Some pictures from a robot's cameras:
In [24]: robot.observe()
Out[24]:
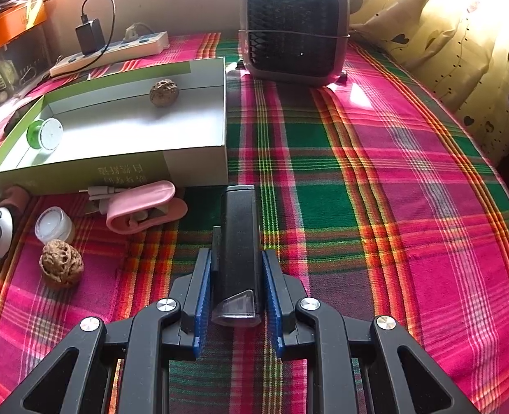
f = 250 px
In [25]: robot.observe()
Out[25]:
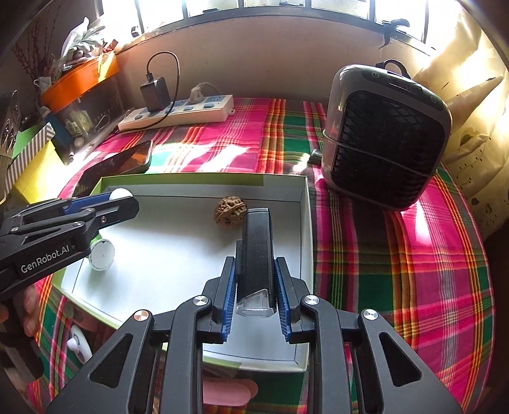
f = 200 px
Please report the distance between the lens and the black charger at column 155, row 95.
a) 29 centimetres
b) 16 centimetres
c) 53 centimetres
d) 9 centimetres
a) 29 centimetres
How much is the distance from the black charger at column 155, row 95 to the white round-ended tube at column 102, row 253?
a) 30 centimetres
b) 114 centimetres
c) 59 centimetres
a) 30 centimetres
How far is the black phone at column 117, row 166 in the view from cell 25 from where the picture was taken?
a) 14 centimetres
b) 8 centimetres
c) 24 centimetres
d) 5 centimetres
c) 24 centimetres
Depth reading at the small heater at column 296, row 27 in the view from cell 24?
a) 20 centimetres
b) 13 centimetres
a) 20 centimetres
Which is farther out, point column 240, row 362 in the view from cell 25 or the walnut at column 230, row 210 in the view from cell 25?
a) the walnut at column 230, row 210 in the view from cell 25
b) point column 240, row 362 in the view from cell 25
a) the walnut at column 230, row 210 in the view from cell 25
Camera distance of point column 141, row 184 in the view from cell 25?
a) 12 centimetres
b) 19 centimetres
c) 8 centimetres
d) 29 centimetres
b) 19 centimetres
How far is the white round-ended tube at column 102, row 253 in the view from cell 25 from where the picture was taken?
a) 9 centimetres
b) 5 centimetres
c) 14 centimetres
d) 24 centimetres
c) 14 centimetres
